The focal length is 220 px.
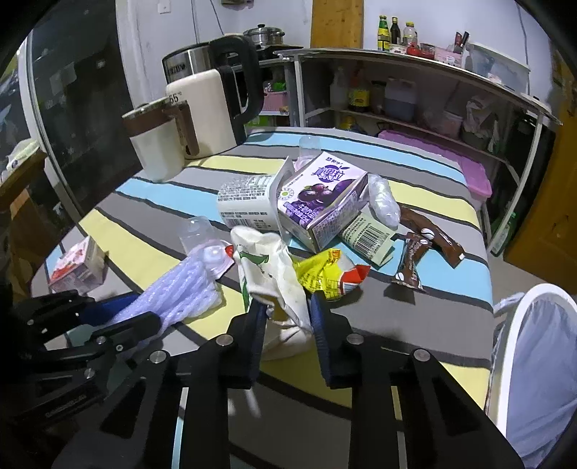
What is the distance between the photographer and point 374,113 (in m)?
0.94

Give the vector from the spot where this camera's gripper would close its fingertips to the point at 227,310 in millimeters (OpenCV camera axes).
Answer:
(-45, 14, 26)

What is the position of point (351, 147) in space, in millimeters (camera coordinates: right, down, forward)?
(106, -156, 329)

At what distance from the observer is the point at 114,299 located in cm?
12.8

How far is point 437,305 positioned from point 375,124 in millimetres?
1184

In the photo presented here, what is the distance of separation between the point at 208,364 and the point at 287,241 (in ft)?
0.46

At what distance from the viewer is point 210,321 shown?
0.15 metres

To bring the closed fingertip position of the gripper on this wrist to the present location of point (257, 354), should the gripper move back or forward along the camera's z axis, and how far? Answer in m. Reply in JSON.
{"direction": "back", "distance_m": 0.052}

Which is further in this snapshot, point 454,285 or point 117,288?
point 117,288

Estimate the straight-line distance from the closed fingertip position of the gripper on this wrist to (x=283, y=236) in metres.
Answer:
0.07

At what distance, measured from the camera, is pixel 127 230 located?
240 millimetres

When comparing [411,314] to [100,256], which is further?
[100,256]

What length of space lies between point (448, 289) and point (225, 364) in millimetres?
170

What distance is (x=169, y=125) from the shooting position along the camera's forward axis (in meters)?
0.28

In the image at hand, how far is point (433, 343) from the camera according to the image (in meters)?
0.12

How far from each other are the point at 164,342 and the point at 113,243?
0.18 m

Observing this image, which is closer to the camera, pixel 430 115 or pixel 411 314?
pixel 411 314

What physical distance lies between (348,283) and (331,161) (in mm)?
107

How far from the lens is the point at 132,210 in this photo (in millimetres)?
273

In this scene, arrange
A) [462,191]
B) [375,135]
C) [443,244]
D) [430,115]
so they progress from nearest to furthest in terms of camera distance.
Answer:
[443,244] → [462,191] → [430,115] → [375,135]

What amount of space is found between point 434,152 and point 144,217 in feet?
3.37

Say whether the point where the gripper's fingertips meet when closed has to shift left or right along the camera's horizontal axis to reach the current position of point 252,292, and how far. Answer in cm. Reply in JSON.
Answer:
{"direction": "left", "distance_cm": 1.9}

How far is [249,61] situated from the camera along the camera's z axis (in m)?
0.26

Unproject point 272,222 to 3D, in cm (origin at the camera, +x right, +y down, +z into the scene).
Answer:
(-1.2, -1.6, 18.0)

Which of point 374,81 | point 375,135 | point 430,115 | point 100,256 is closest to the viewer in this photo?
point 100,256

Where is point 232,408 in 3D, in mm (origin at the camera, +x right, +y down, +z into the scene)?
(-33, 100, 104)

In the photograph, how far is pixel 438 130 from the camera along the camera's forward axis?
756 millimetres
